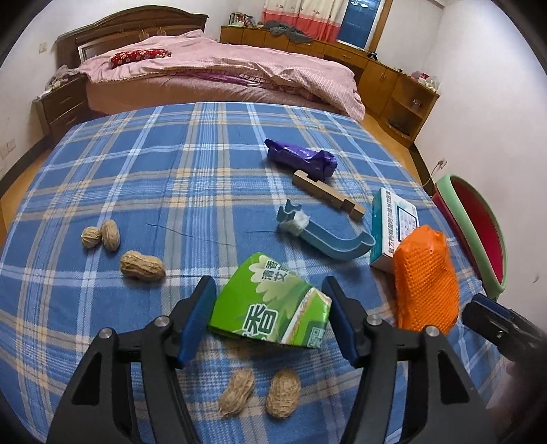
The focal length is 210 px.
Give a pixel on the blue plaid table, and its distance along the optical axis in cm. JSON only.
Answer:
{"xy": [171, 171], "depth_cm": 18.1}

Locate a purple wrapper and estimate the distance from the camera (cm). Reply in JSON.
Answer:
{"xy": [301, 159], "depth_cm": 19.6}

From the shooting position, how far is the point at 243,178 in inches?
7.51

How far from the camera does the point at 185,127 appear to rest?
237 mm

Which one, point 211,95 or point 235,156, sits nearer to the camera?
point 235,156

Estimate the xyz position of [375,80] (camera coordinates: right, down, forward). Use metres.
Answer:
(1.392, -1.942, 2.056)

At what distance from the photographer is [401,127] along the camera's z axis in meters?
2.052

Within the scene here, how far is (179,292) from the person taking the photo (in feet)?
0.383

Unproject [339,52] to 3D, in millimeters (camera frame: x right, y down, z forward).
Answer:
(946, -2398, 2038)

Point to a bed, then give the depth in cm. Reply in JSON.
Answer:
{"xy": [222, 68], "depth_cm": 72.1}

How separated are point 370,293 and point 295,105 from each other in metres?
0.768

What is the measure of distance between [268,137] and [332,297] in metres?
0.214

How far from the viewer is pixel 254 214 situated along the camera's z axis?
16.6 cm

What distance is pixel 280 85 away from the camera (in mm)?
699

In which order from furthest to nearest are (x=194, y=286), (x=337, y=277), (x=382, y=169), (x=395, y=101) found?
(x=395, y=101), (x=382, y=169), (x=337, y=277), (x=194, y=286)

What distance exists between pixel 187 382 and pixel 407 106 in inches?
111.03

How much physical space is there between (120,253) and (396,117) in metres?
2.940

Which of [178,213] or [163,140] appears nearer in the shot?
[178,213]

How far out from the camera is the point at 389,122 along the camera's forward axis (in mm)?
2113

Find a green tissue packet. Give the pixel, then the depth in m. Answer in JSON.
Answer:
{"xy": [270, 304], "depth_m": 0.097}

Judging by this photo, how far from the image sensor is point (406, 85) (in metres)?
1.704
